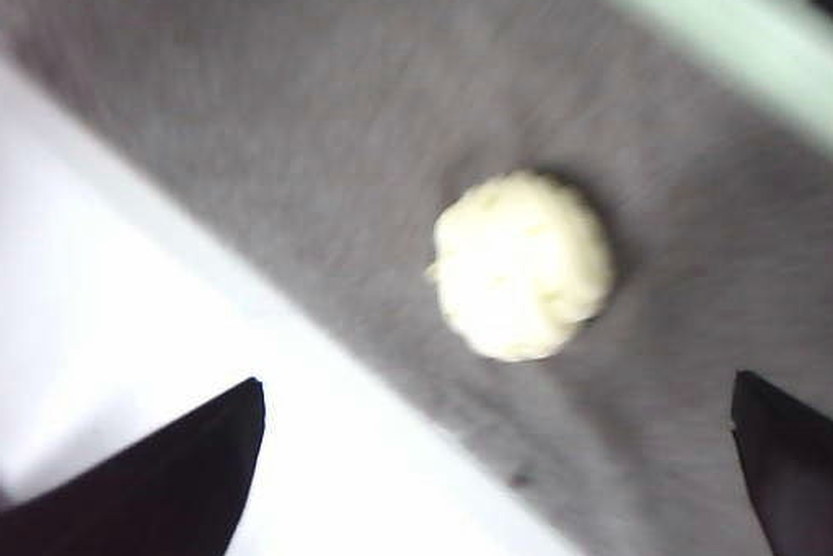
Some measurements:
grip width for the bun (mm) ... 55
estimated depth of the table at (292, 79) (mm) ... 256
